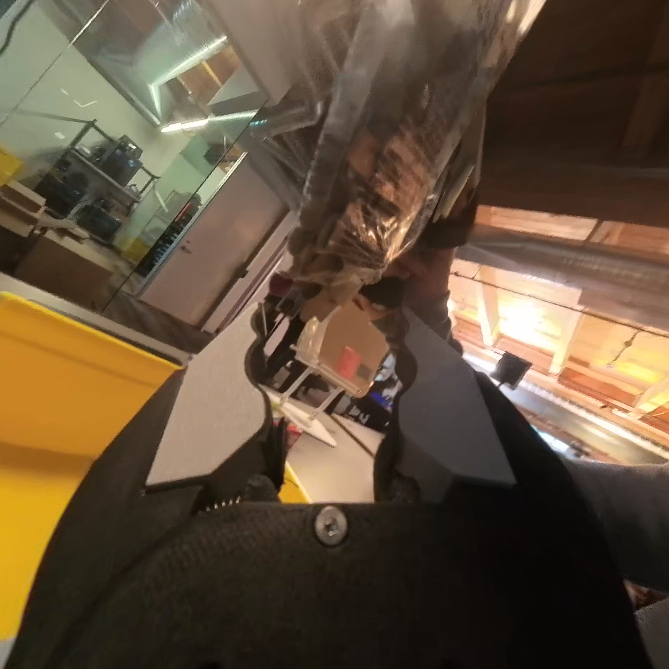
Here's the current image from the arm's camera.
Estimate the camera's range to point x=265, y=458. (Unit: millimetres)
71mm

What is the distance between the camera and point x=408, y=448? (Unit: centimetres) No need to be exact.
7cm

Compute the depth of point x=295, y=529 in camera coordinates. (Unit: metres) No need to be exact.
0.05m

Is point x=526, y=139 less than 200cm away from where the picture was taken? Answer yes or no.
No

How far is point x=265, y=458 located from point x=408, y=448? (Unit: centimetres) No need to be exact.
4cm

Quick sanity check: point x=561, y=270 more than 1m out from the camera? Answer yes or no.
Yes

